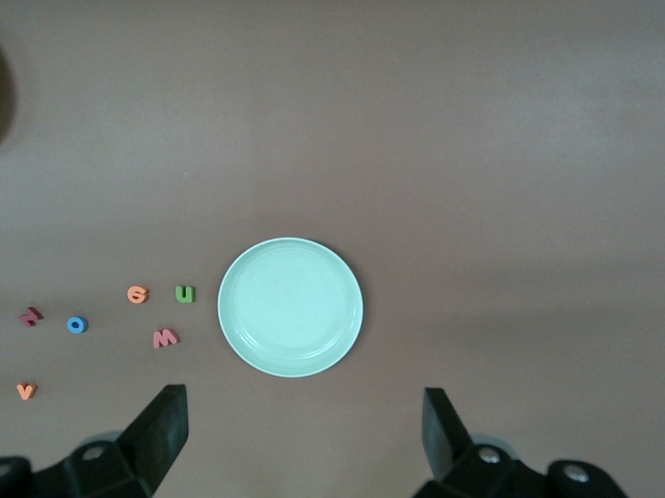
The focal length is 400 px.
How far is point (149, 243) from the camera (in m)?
0.567
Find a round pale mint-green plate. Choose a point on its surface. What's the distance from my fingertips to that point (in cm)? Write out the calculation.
Where the fingertips would meet: pixel (308, 396), depth ~ 16.4 cm
Round pale mint-green plate: pixel (289, 303), depth ~ 56.6 cm
Ahead = object depth - fingertip depth = 56.6 - 16.4 = 40.2 cm
Right of the fingertips ~ -5.3 cm
Down from the fingertips ~ 1.5 cm
Total distance = sqrt(ahead**2 + right**2 + down**2) = sqrt(40.2**2 + (-5.3)**2 + 1.5**2) = 40.6 cm
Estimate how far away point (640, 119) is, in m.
0.514
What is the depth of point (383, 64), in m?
0.517
